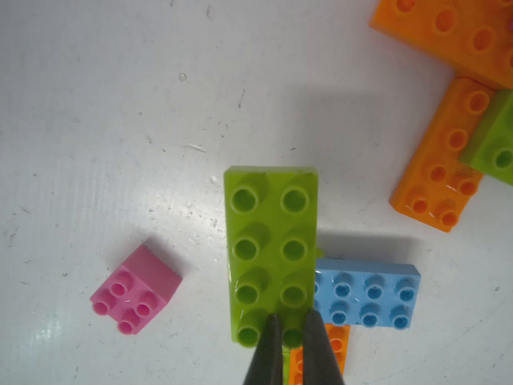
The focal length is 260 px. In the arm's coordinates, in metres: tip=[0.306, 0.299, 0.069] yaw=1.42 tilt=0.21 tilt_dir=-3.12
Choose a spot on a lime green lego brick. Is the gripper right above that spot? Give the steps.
Lime green lego brick: pixel (271, 251)
Going straight down, the gripper lands at: (278, 321)
Gap right in the picture ~ -0.003 m
Gap up in the picture ~ 0.028 m
Picture right, in the arm's axes = (cos(yaw), sin(yaw)) = (cos(1.42), sin(1.42)) = (0.150, 0.989)
Picture up, in the arm's axes = (-sin(yaw), cos(yaw)) = (-0.989, 0.150)
Move = gap right * picture right + gap up * picture up = -0.003 * (0.150, 0.989) + 0.028 * (-0.989, 0.150) = (-0.028, 0.001) m
Target = tip + move = (0.306, 0.299) + (-0.028, 0.001) = (0.278, 0.300) m
Distance to move = sqrt((-0.028)**2 + 0.001**2) = 0.028 m
Lined up (within 0.02 m)? 0.028 >= 0.02, so no
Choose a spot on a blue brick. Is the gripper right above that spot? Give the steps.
Blue brick: pixel (366, 297)
Going straight down, the gripper lands at: (278, 321)
Gap right in the picture ~ 0.045 m
Gap up in the picture ~ -0.018 m (measured parallel to the ground, though from here the point appears above the landing spot)
Picture right, in the arm's axes = (cos(yaw), sin(yaw)) = (cos(1.42), sin(1.42)) = (0.150, 0.989)
Picture up, in the arm's axes = (-sin(yaw), cos(yaw)) = (-0.989, 0.150)
Move = gap right * picture right + gap up * picture up = 0.045 * (0.150, 0.989) + (-0.018) * (-0.989, 0.150) = (0.025, 0.042) m
Target = tip + move = (0.306, 0.299) + (0.025, 0.042) = (0.331, 0.341) m
Distance to move = sqrt(0.025**2 + 0.042**2) = 0.049 m
Lined up (within 0.02 m)? 0.049 >= 0.02, so no
